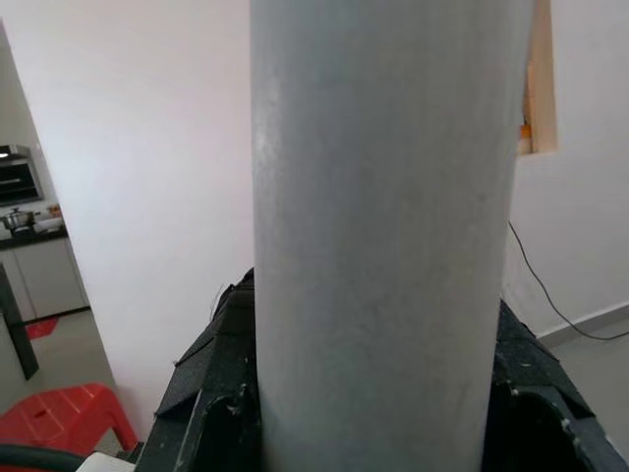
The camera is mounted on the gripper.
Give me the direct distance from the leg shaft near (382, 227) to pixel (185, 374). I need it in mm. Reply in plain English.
The leg shaft near (382, 227) and pixel (185, 374) are 42 millimeters apart.
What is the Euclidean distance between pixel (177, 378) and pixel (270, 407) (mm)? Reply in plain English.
Pixel (177, 378) and pixel (270, 407) sit about 18 millimeters from each other.
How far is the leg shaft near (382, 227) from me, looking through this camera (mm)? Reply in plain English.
The leg shaft near (382, 227) lies at roughly 52 millimeters from the camera.
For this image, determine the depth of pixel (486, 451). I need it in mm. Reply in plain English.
The estimated depth of pixel (486, 451) from the camera is 62 millimeters.
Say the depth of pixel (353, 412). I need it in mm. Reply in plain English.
Relative to the camera, pixel (353, 412) sits at a depth of 54 millimeters.
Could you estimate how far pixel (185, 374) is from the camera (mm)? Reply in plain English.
Seen from the camera, pixel (185, 374) lies at a depth of 66 millimeters.
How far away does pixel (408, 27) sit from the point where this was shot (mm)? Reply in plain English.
Pixel (408, 27) has a depth from the camera of 50 millimeters.
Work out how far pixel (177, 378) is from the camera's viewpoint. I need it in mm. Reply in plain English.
The estimated depth of pixel (177, 378) from the camera is 67 millimeters.
